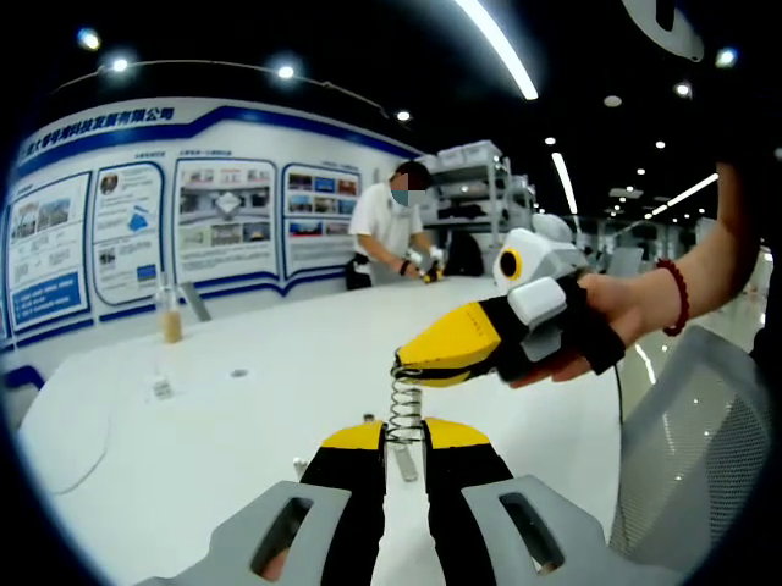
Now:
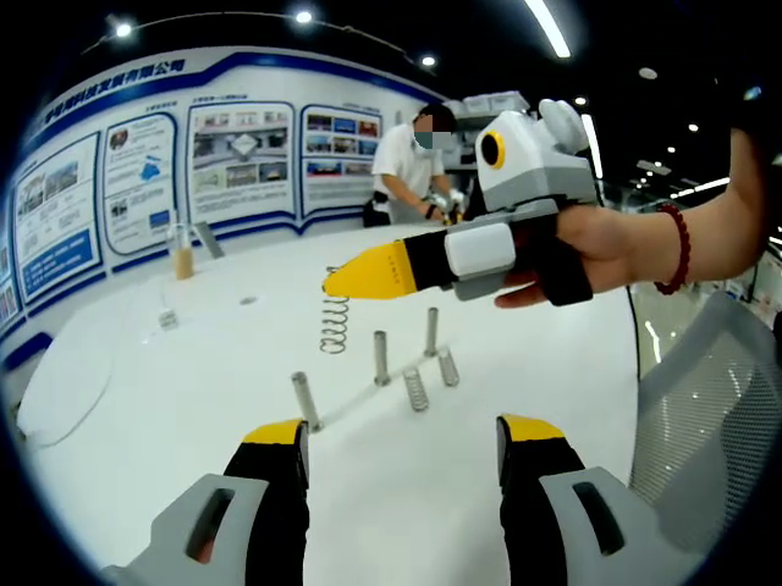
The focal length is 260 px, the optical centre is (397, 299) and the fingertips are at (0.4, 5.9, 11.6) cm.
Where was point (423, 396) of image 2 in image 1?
[412, 468]
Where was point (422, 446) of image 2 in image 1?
[414, 511]
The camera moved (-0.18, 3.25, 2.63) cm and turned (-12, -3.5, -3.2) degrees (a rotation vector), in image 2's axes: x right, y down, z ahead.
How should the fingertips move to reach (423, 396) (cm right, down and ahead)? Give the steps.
Match in image 1: (412, 468)
Lens distortion: too large to triangulate
Depth by eye ≈ 22.7 cm
Right of the camera ≈ 2.4 cm
Down from the camera ≈ 9.0 cm
Offset = (right, down, depth) − fingertips = (2.4, 9.0, 22.7) − (0.4, 5.9, 11.6) = (2.0, 3.1, 11.1) cm
Would closing now pinch that exact spot? no
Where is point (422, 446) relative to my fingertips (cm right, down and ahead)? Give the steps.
Match in image 1: (414, 511)
Lens distortion: too large to triangulate
Depth by eye ≈ 18.0 cm
Right of the camera ≈ 2.0 cm
Down from the camera ≈ 11.5 cm
Offset = (right, down, depth) − fingertips = (2.0, 11.5, 18.0) − (0.4, 5.9, 11.6) = (1.6, 5.6, 6.4) cm
Would closing now pinch that exact spot? no
